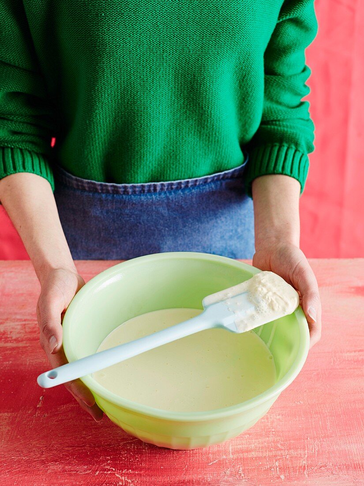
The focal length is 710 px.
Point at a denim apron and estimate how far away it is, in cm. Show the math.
Position in the image: (156, 216)
Opposite edges: (60, 216), (252, 216)
Apparent size = 252 - 60 = 192 px
Real size: about 31.1 cm
Depth = focal length * real size / apparent size = 710 * 31.1 / 192 = 115.0 cm
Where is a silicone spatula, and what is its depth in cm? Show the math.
Position in the image: (165, 336)
Opposite edges: (37, 381), (291, 287)
Apparent size = sqrt((291 - 37)^2 + (381 - 287)^2) = 271 px
Real size: about 29.4 cm
Depth = focal length * real size / apparent size = 710 * 29.4 / 271 = 77.0 cm
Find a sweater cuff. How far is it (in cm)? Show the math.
Position in the image: (276, 164)
Opposite edges: (247, 165), (308, 161)
Apparent size = sqrt((308 - 247)^2 + (165 - 161)^2) = 61 px
Real size: about 9.1 cm
Depth = focal length * real size / apparent size = 710 * 9.1 / 61 = 105.9 cm
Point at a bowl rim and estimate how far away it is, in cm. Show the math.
Position in the image: (169, 413)
Opposite edges: (64, 314), (297, 374)
Apparent size = sqrt((297 - 64)^2 + (374 - 314)^2) = 241 px
Real size: about 24.6 cm
Depth = focal length * real size / apparent size = 710 * 24.6 / 241 = 72.5 cm
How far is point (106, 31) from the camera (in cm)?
92.6
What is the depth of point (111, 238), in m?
1.16
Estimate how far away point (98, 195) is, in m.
1.10
